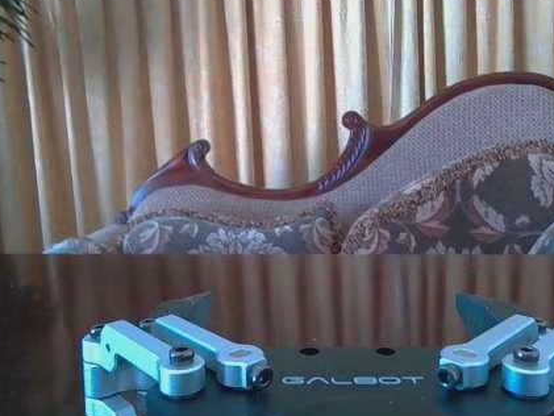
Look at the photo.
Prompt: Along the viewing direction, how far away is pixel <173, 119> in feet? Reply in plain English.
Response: It's about 8.1 ft away.

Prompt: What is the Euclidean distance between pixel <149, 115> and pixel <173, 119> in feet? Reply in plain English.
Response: ~0.4 ft

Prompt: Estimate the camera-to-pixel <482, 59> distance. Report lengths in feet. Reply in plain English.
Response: Pixel <482, 59> sits about 7.1 ft away.

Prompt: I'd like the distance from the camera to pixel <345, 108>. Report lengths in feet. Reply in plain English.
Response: Close to 7.4 ft.

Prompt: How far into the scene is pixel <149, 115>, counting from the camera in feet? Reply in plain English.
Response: Looks like 8.3 ft.

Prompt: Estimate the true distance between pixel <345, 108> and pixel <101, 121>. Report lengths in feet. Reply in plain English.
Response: 3.9 ft or so.

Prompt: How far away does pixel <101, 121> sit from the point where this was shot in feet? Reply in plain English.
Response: Pixel <101, 121> sits about 8.4 ft away.

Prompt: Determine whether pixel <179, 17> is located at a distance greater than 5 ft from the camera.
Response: Yes.

